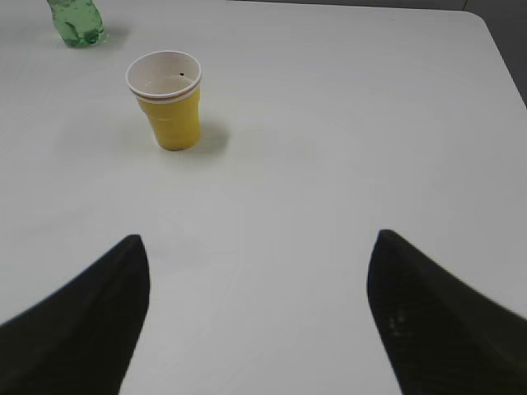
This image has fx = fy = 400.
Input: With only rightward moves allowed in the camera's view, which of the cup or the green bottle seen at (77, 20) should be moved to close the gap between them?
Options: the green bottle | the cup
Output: the green bottle
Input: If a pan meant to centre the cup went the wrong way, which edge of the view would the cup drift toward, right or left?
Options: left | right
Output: left
